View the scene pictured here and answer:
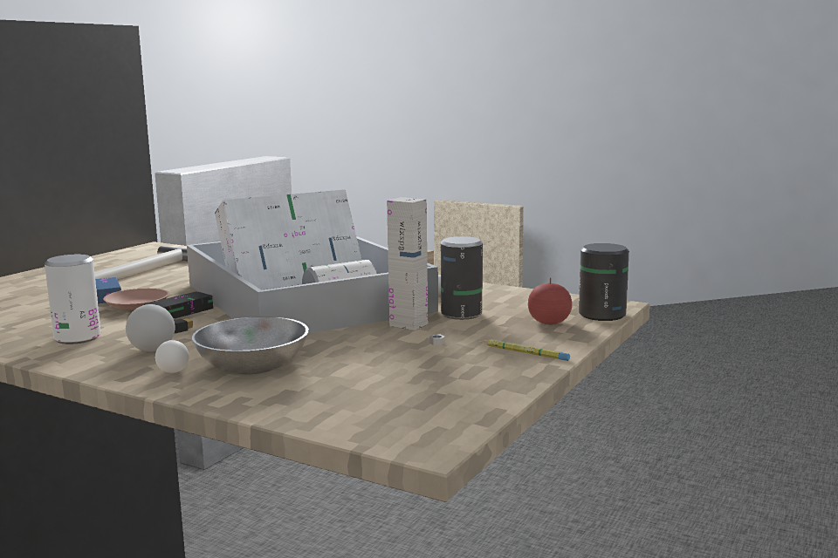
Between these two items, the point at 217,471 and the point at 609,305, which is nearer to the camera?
the point at 609,305

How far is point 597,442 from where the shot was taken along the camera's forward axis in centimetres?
292.6

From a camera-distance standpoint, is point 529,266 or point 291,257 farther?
point 529,266

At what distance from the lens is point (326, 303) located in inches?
50.73

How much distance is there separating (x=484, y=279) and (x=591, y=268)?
8.927 ft

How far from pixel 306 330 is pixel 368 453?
304 millimetres

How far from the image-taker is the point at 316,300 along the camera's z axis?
4.198 ft

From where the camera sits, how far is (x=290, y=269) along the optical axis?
57.03 inches

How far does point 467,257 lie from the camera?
4.322 feet

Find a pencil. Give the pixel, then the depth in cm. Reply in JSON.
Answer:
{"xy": [527, 350], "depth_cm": 117.7}

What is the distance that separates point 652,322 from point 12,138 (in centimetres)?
331.5

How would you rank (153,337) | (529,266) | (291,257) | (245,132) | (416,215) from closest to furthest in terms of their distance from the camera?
(153,337)
(416,215)
(291,257)
(245,132)
(529,266)

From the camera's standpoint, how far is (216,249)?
1.59m

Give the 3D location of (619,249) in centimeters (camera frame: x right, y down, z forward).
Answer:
(30.8, -4.5, 131.4)

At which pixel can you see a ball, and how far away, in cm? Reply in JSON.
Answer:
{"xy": [172, 357], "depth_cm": 110.2}

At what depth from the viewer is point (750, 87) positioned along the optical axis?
175.20 inches

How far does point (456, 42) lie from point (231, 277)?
2.86 meters

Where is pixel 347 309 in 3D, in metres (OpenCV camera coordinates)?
(-0.109, 0.047, 1.309)

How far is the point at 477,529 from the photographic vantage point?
238.4cm
